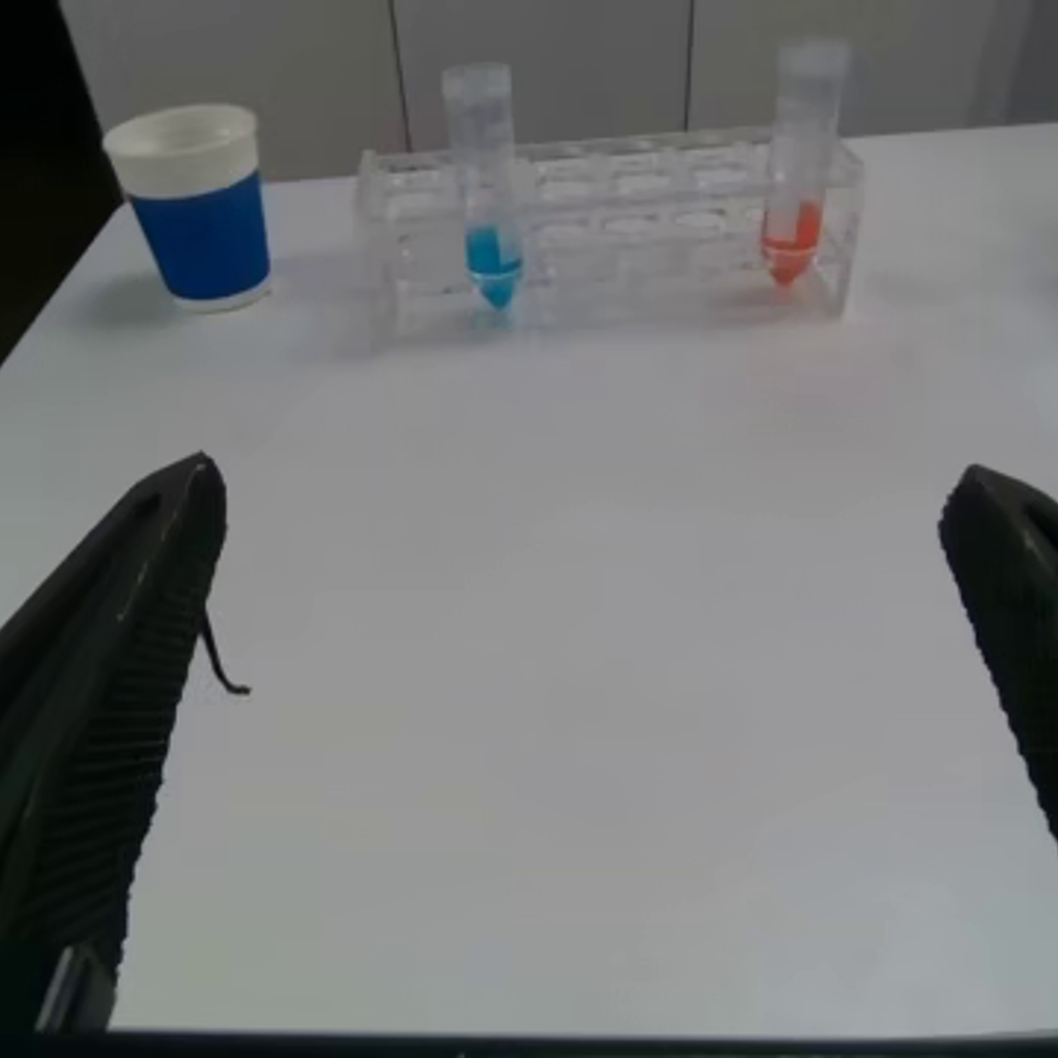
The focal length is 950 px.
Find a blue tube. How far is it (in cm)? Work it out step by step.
Pixel: (486, 201)
Opposite edges: (474, 64), (498, 313)
Span in pixels = √((498 − 474)² + (313 − 64)²) = 250 px
True span ≈ 11.4 cm
Distance = focal length × true span ÷ span in pixels = 950 × 11.4 ÷ 250 = 43.3 cm
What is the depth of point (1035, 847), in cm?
25.8
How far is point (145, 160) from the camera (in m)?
0.47
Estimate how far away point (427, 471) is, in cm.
40.2
